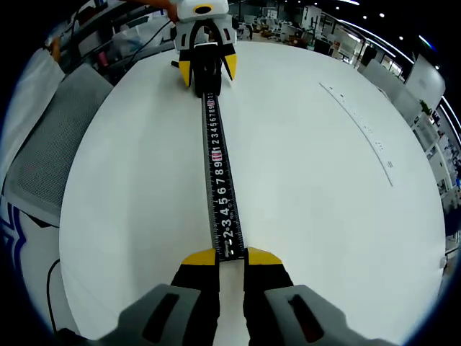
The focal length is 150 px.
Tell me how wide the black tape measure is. ~2.4 centimetres.
